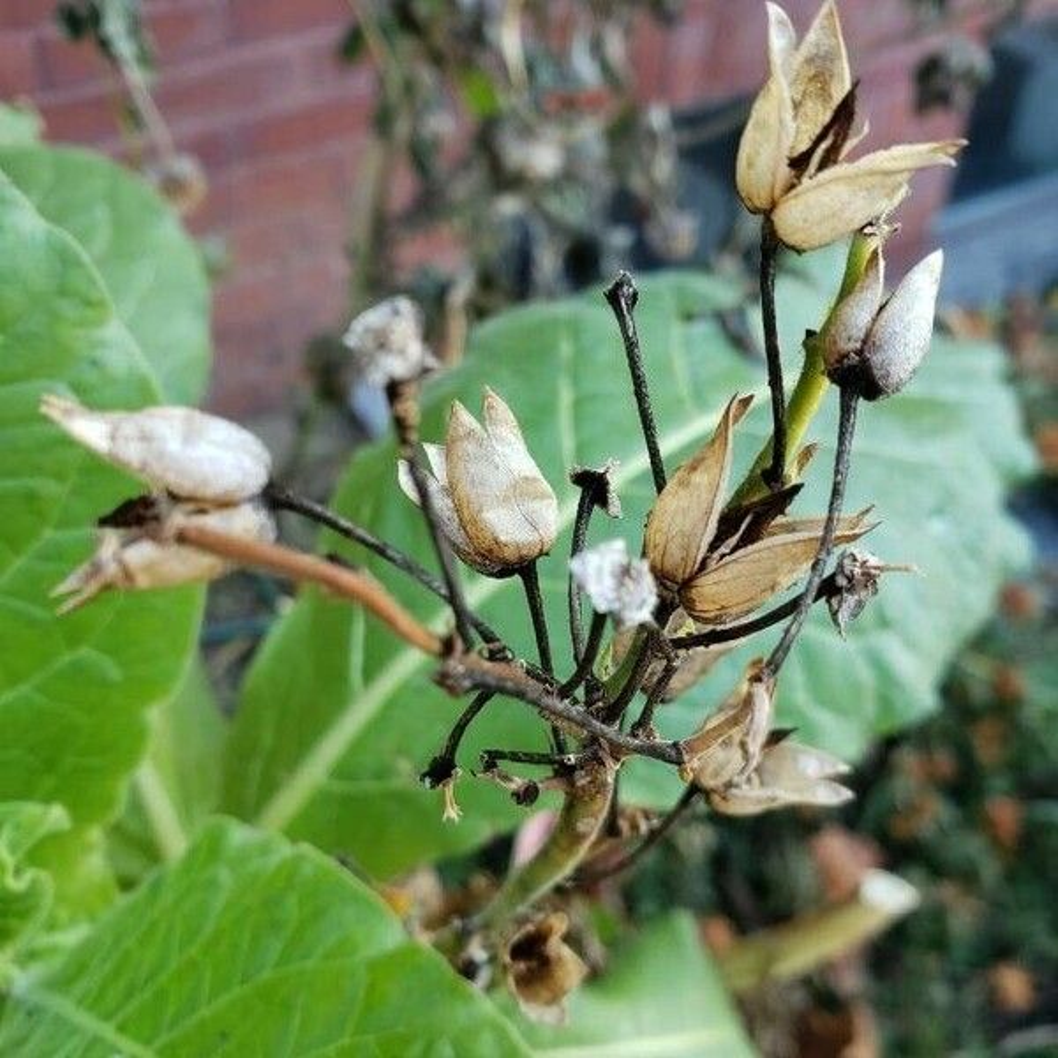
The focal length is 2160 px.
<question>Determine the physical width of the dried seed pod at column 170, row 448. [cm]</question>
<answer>Just about 0.7 cm.</answer>
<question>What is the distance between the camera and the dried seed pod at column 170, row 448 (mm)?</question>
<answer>Close to 176 mm.</answer>
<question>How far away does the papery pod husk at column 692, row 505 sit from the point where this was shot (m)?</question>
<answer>Estimated at 0.187 m.</answer>
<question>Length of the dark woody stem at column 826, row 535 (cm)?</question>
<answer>That's around 2.6 cm.</answer>
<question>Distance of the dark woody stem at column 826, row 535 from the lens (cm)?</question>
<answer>Roughly 18.8 cm.</answer>
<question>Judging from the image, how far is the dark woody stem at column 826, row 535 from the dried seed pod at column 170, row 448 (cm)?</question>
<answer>Estimated: 5.7 cm.</answer>
